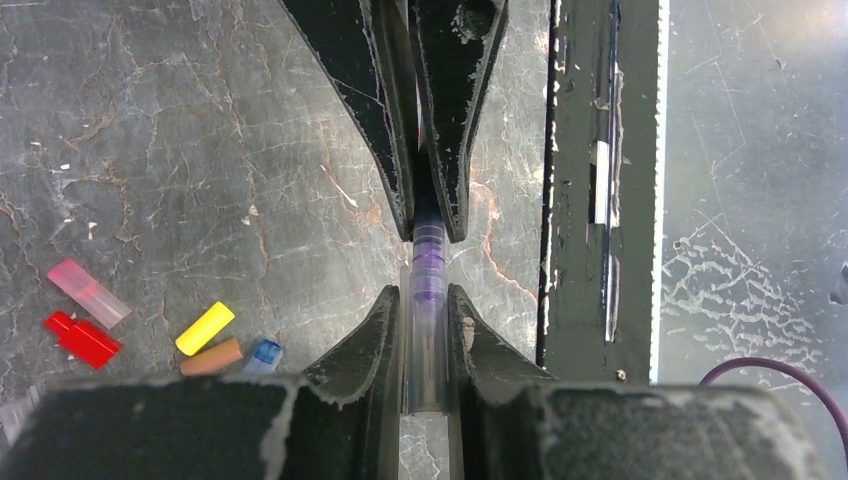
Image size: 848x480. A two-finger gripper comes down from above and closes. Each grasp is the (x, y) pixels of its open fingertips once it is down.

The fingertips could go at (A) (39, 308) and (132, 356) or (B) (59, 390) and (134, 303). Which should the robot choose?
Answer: A

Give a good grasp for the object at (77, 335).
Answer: [[22, 282], [143, 383]]

